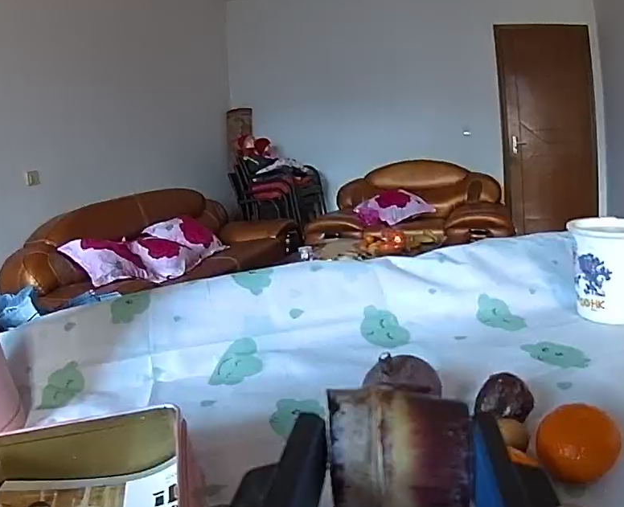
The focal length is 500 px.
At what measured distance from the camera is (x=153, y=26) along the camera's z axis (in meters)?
3.70

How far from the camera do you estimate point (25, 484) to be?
0.26 metres

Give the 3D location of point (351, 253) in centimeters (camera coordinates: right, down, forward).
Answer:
(18.7, 0.0, 231.8)

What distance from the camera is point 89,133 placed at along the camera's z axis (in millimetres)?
3114

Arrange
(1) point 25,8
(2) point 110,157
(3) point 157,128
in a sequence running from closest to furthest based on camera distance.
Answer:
(1) point 25,8 < (2) point 110,157 < (3) point 157,128

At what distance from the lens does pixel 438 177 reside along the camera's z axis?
153.97 inches

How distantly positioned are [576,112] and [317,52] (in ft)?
8.11

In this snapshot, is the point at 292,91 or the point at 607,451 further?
the point at 292,91

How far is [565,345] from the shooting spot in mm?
387

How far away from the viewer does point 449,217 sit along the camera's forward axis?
3516 mm

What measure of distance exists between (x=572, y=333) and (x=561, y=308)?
74 millimetres

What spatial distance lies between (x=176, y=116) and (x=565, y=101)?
134.24 inches

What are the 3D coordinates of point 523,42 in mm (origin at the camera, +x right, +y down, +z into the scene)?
(1825, -1974, 3871)

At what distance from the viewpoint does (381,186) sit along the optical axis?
4071 millimetres

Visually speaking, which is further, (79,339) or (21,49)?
(21,49)

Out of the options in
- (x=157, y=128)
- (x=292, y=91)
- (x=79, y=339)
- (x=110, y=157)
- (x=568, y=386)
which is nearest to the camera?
(x=568, y=386)

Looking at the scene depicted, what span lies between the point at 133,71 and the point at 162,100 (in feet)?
1.36

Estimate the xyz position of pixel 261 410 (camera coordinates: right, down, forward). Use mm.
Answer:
(-40, 116, 352)

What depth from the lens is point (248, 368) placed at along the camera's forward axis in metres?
0.43

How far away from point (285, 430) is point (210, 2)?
5.03 meters

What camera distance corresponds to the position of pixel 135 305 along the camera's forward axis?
19.17 inches

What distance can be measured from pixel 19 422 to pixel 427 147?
4.29 meters

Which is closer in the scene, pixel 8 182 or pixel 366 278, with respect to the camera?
pixel 366 278
